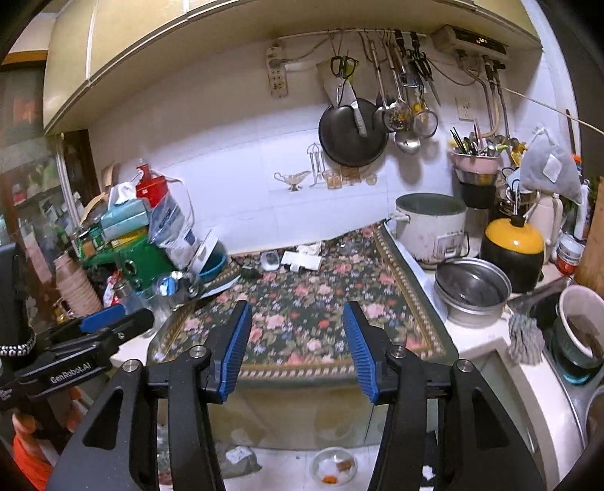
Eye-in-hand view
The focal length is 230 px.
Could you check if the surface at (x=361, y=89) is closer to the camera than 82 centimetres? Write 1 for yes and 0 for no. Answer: 1
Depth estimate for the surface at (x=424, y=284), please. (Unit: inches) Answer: I'd estimate 22.4 inches.
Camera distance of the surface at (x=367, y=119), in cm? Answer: Roughly 59.6 centimetres from the viewpoint.
